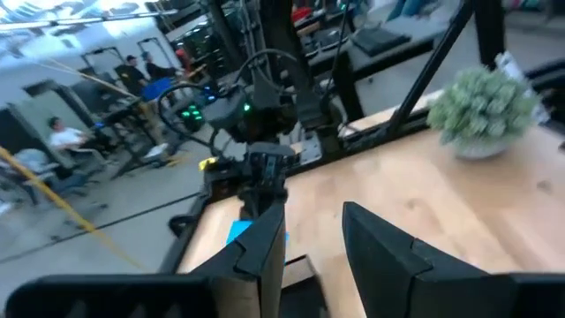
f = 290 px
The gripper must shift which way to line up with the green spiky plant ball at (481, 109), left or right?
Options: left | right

right

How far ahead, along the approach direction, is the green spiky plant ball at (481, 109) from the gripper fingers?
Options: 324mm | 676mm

324mm

